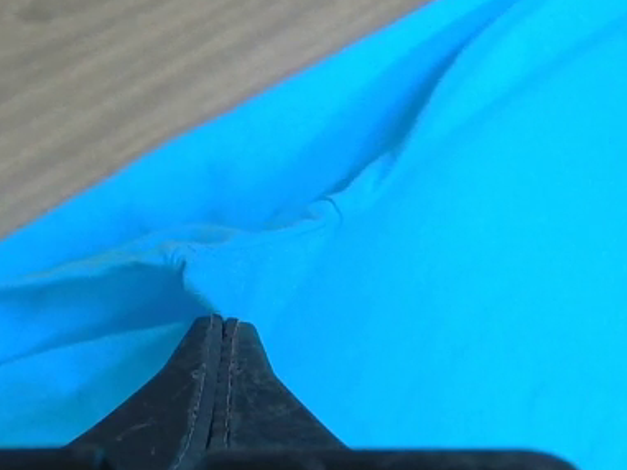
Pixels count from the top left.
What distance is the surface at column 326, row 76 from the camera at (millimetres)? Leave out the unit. 278
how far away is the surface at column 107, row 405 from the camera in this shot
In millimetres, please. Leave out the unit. 231
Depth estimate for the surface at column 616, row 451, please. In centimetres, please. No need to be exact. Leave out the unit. 30
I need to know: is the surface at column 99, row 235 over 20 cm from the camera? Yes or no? yes
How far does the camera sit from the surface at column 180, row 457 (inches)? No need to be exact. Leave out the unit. 3
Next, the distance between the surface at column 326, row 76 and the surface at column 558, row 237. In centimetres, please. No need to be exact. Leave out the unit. 13
